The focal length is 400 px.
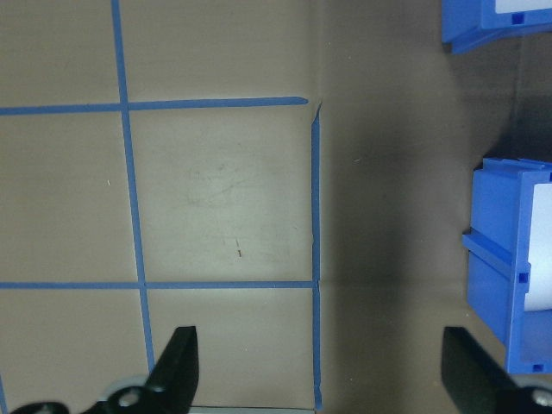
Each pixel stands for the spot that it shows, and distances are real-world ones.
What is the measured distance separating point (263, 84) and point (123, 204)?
0.243m

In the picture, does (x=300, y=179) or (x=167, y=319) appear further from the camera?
(x=167, y=319)

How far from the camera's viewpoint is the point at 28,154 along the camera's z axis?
20.79 inches

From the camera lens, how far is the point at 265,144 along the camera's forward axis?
1.656ft

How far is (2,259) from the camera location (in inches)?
22.08

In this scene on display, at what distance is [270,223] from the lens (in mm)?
524

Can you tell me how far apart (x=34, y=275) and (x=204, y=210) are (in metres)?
0.267

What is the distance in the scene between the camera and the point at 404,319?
1.763 feet

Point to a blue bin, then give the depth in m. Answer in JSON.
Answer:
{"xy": [505, 259], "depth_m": 0.413}

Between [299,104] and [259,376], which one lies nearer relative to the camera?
[299,104]

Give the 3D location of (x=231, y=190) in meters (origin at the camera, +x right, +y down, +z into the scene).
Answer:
(-0.063, -0.022, 0.519)

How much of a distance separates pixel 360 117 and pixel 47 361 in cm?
56.7

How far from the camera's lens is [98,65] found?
0.499 meters

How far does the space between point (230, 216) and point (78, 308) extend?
0.856 feet

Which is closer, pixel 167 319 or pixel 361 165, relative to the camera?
pixel 361 165

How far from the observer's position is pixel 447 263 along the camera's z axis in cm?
51.8

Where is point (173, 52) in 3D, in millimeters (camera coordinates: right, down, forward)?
(-130, -191, 490)

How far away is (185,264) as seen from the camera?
0.544m
